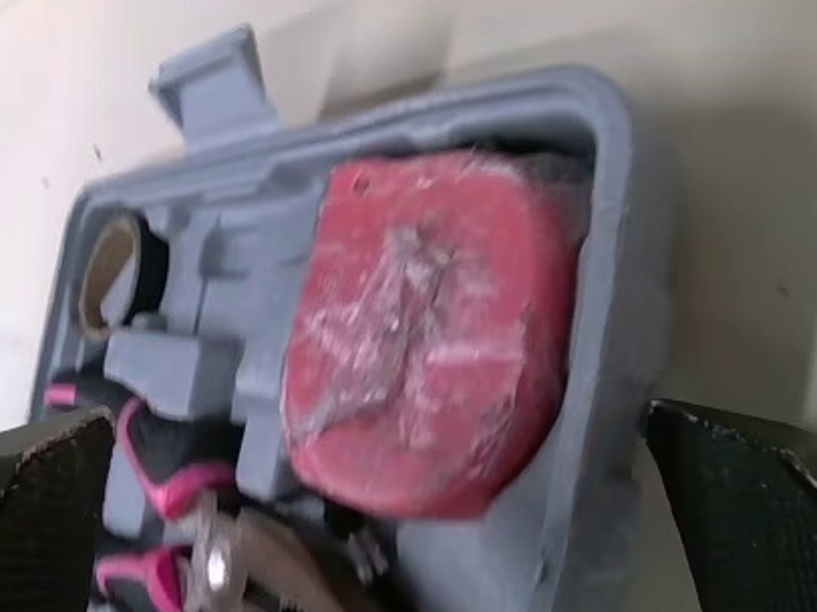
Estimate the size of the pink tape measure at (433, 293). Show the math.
Physical size ≈ 5.4 cm
Endpoints: (404, 518), (452, 154)
Size in the image = √((452 − 404)² + (518 − 154)²) = 367 px
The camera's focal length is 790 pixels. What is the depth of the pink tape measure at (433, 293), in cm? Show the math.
Distance = focal length × physical size / size in the image = 790 × 5.4 / 367 = 11.6 cm
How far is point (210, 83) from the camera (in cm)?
16.9
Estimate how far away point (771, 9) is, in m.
0.100
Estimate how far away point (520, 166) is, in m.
0.104
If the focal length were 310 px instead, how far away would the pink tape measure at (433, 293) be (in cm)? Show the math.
Distance = focal length × physical size / size in the image = 310 × 5.4 / 367 = 4.6 cm
